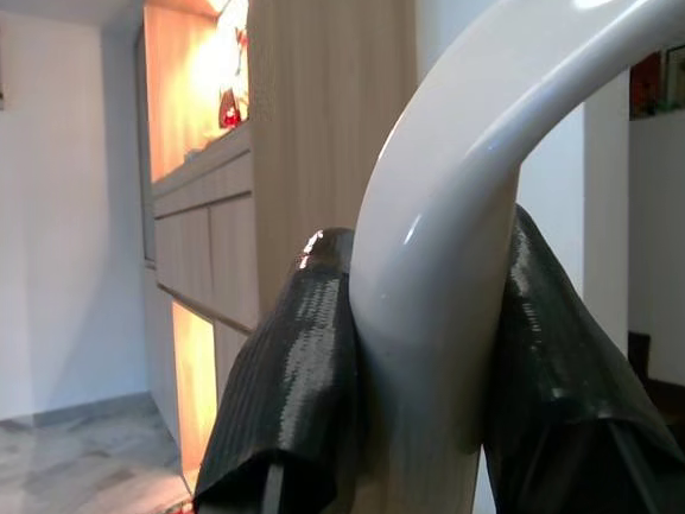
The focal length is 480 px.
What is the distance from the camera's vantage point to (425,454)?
0.232 ft

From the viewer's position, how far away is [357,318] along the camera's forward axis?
66mm

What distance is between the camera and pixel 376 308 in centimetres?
6.3

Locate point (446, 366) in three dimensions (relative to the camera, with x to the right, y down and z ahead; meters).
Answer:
(0.014, 0.014, 0.063)

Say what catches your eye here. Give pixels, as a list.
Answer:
- white looped grip (470, 195)

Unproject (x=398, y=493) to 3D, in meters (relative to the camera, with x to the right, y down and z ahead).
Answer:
(0.008, 0.036, 0.073)

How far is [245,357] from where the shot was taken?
0.215ft

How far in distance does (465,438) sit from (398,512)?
0.02m

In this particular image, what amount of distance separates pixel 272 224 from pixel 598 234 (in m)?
0.61

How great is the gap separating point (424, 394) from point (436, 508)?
2.4 cm

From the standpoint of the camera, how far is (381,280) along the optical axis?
61 mm

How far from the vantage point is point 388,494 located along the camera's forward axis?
0.07 meters

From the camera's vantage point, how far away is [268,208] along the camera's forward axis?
3.153 ft

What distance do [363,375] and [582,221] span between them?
2.854ft

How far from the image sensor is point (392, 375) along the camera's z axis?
65 millimetres
